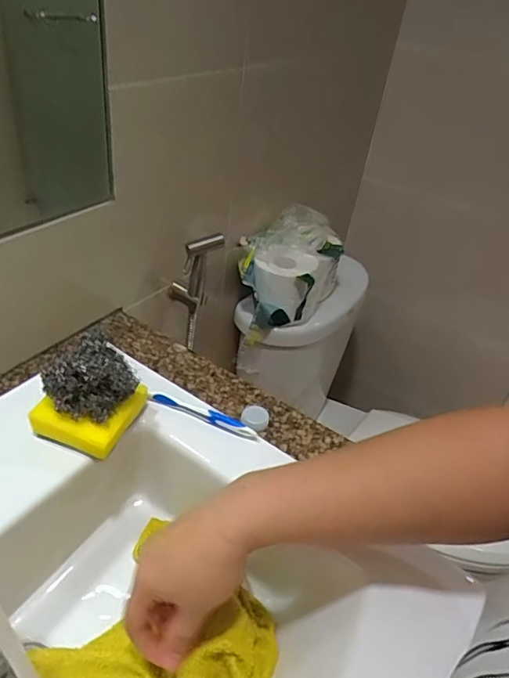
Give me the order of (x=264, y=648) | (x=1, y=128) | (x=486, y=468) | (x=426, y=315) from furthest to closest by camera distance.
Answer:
1. (x=1, y=128)
2. (x=426, y=315)
3. (x=264, y=648)
4. (x=486, y=468)

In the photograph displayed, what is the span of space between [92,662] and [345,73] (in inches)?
30.46

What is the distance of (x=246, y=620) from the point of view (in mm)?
401

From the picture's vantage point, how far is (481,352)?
6.029 feet

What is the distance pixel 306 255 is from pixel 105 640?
0.735 m

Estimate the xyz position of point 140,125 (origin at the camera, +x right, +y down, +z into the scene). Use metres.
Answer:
(-0.214, -0.400, 0.958)

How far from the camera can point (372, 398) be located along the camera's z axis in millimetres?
1888

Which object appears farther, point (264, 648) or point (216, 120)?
point (216, 120)

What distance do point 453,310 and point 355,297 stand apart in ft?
2.057

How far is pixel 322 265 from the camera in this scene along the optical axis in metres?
0.995

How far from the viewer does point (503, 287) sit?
5.425ft

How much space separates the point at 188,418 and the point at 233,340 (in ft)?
2.021

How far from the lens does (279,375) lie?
4.513 ft

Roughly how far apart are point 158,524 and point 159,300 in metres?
0.431

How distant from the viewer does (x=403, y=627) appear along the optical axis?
1.222ft

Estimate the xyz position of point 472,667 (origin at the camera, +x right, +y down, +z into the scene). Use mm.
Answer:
(94, 141, 219)

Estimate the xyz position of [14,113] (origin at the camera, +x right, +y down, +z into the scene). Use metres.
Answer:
(-0.884, -0.830, 1.881)

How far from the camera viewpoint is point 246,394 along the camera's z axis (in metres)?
0.635

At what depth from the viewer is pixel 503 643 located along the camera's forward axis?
0.715ft

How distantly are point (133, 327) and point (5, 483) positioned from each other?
0.953 feet

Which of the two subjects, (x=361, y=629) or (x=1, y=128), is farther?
(x=1, y=128)

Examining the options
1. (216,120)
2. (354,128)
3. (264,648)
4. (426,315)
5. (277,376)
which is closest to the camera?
(264,648)
